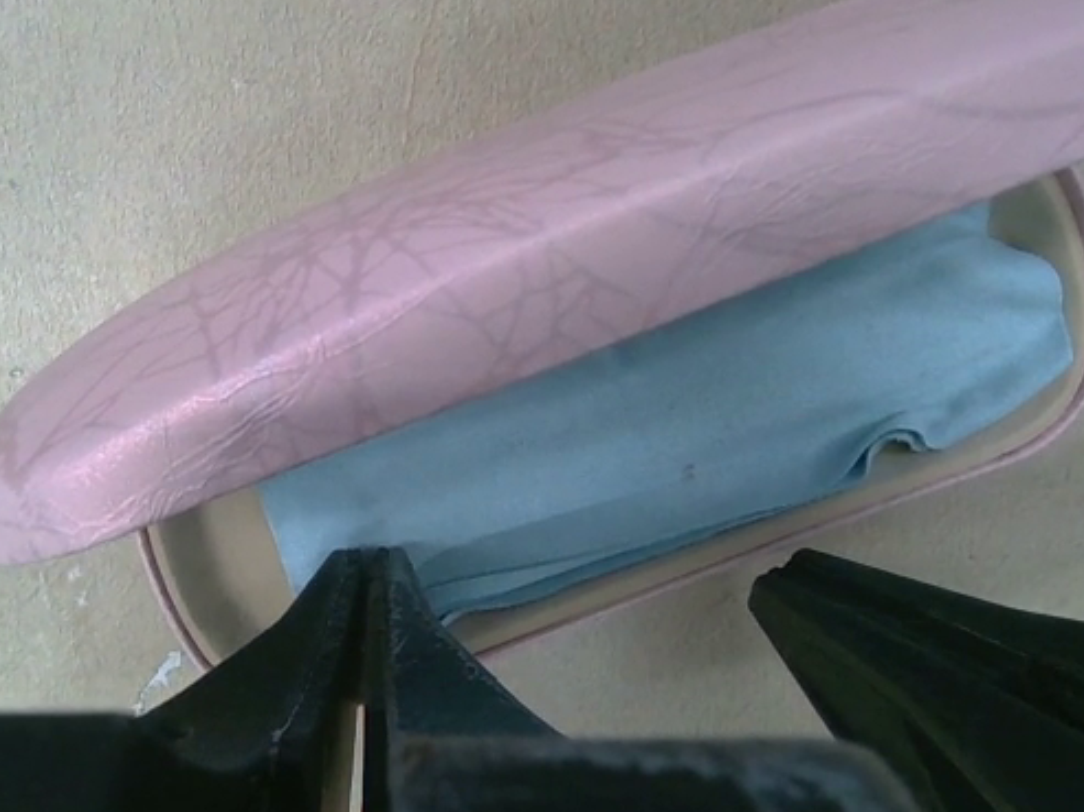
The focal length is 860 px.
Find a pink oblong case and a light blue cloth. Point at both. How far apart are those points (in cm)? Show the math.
Pink oblong case: pixel (753, 159), depth ≈ 7.1 cm
Light blue cloth: pixel (748, 408), depth ≈ 14.6 cm
Difference across the image ≈ 3.5 cm
Depth difference = 14.6 - 7.1 = 7.5 cm
Straight-line distance = sqrt(difference across the image^2 + depth difference^2) = sqrt(3.5^2 + 7.5^2) = 8.3 cm
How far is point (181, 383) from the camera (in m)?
0.079
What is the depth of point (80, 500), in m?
0.076
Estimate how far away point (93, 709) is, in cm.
17.0
